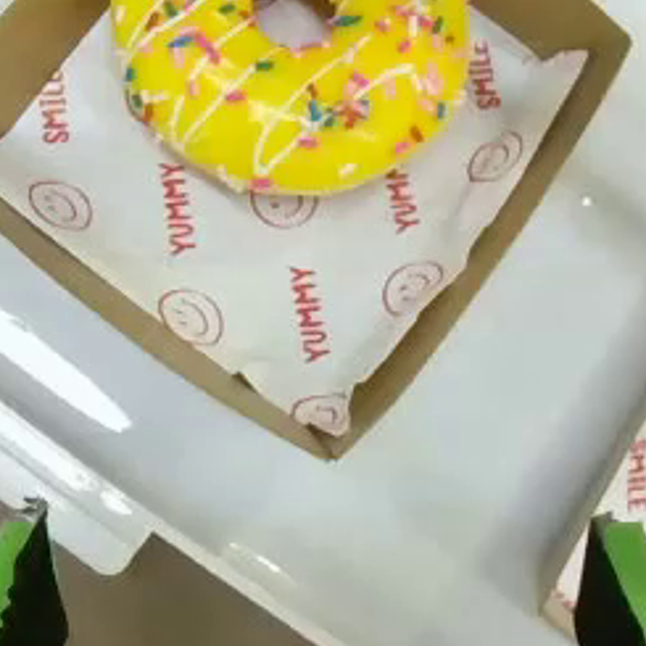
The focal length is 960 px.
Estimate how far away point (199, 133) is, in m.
0.226
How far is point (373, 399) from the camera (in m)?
0.221
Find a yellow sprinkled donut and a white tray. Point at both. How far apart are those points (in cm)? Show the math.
Yellow sprinkled donut: at (317, 117), depth ≈ 22.5 cm
White tray: at (402, 552), depth ≈ 24.1 cm
Gap across the image ≈ 11.2 cm
Depth gap = 24.1 - 22.5 = 1.6 cm
Distance = √(gap across the image² + depth gap²) = √(11.2² + 1.6²) = 11.3 cm
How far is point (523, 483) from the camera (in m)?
0.249
